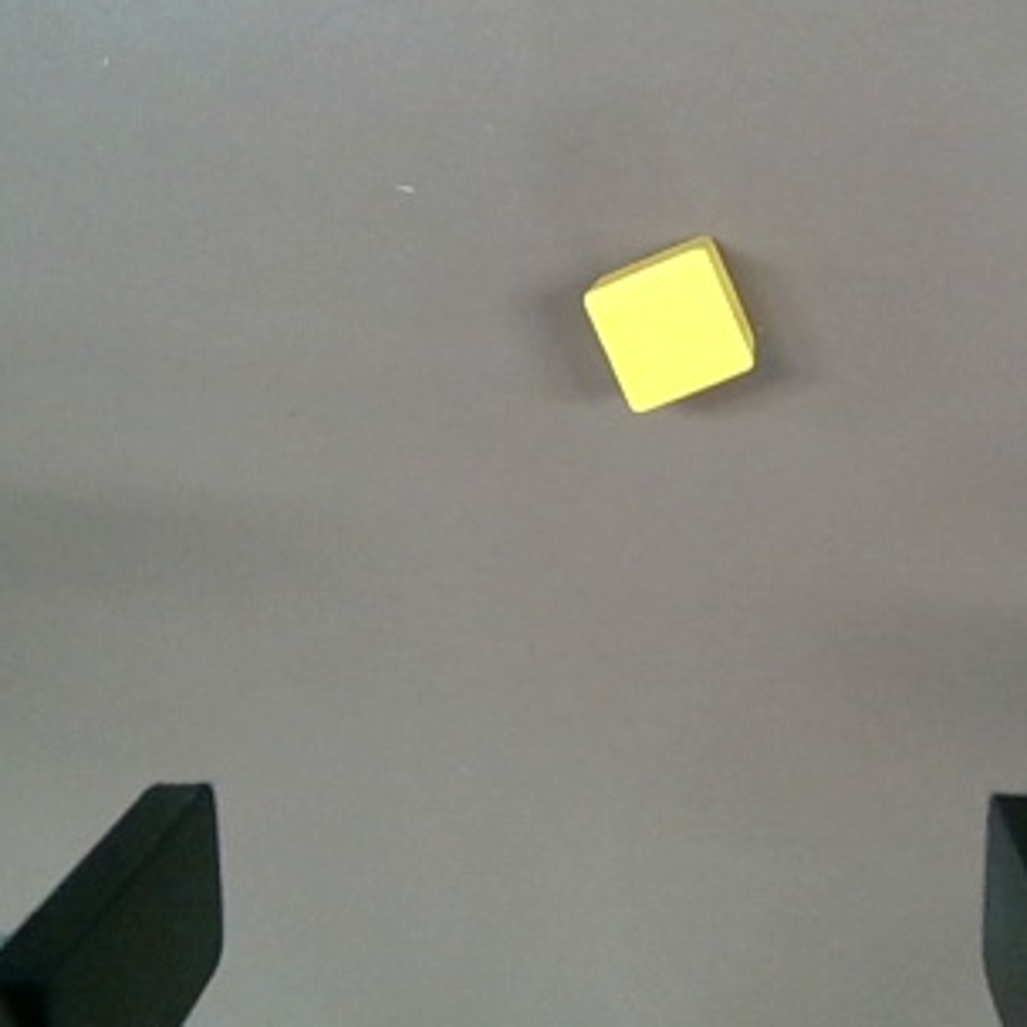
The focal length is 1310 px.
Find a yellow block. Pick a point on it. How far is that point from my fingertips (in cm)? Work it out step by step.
Where the fingertips would meet: pixel (614, 826), depth ≈ 16.4 cm
Yellow block: pixel (673, 329), depth ≈ 48.3 cm
Forward = object depth - fingertip depth = 48.3 - 16.4 = 31.9 cm
Right of the fingertips ≈ 0.1 cm
Down from the fingertips ≈ -6.7 cm
Total distance = sqrt(forward^2 + right^2 + down^2) = sqrt(31.9^2 + 0.1^2 + (-6.7)^2) = 32.6 cm
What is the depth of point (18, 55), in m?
0.524
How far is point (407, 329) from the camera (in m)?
0.538
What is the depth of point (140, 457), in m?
0.556
